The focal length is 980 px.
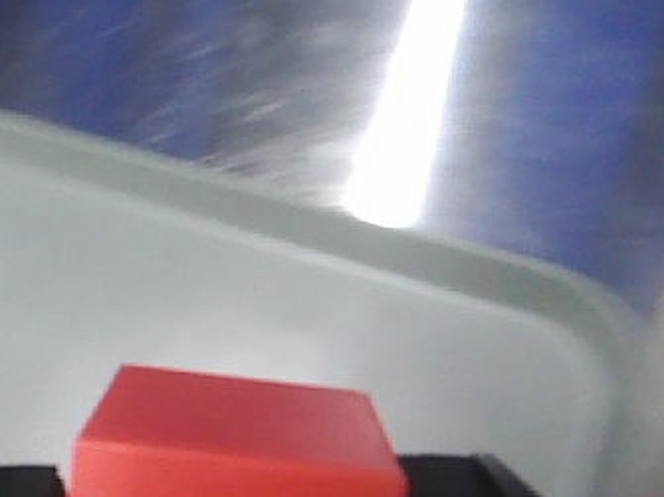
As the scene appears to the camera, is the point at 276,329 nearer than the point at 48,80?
Yes

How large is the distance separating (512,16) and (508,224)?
0.07m

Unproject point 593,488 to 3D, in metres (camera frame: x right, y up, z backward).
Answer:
(0.066, -0.062, -0.263)

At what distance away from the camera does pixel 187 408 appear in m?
0.11

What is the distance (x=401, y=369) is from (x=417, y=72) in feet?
0.31

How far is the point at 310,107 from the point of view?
30.7 cm

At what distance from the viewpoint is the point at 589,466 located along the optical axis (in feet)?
0.87

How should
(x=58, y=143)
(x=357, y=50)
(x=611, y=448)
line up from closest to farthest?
(x=611, y=448), (x=58, y=143), (x=357, y=50)

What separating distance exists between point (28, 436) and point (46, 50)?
0.425ft

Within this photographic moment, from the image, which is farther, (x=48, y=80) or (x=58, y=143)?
(x=48, y=80)

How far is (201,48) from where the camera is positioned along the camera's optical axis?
318mm

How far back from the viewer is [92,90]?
31.6cm

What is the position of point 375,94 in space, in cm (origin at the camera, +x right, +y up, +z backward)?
(1.3, 4.8, -30.8)

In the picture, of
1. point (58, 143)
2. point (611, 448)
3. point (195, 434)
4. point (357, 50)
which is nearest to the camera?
point (195, 434)

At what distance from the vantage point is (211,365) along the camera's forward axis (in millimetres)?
278

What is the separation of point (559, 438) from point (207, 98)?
14.6 centimetres

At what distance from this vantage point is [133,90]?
0.31 meters

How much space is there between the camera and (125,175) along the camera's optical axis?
0.29m

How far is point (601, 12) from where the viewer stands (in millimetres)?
312

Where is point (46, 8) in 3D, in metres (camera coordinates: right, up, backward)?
(-0.097, 0.082, -0.328)

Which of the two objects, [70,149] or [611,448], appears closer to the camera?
[611,448]

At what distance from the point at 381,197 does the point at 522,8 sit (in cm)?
7.6
